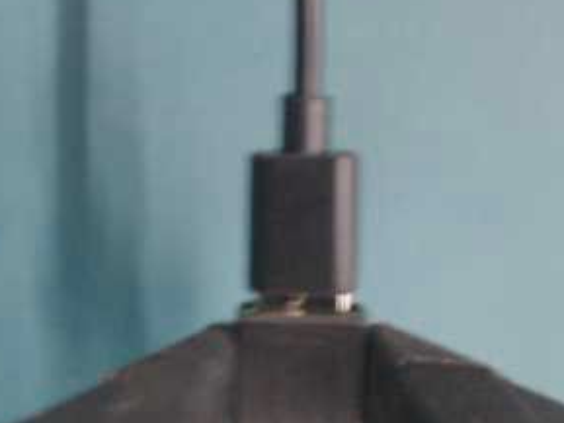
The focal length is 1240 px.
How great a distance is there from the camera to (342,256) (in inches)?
6.29

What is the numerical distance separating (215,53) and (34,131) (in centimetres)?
2.9

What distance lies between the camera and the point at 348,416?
157mm

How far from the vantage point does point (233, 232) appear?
0.606ft

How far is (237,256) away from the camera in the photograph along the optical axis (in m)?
0.18

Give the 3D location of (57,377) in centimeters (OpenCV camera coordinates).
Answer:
(-3.2, 2.4, 17.8)

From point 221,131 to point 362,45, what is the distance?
2.5 centimetres

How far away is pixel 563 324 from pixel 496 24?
0.158 ft

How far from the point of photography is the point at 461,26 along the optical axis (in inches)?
7.56

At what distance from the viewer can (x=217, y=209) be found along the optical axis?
184mm

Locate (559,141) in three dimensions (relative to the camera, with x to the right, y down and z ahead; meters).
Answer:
(0.043, -0.011, 0.197)

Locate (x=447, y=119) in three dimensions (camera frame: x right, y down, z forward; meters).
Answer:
(0.025, -0.014, 0.192)

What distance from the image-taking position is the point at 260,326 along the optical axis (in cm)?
15.6

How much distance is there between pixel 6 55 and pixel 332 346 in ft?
0.20

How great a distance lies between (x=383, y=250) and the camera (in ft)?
0.62

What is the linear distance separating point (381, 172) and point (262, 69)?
0.078 ft

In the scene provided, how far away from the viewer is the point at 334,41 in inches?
7.37

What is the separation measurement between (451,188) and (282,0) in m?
0.04
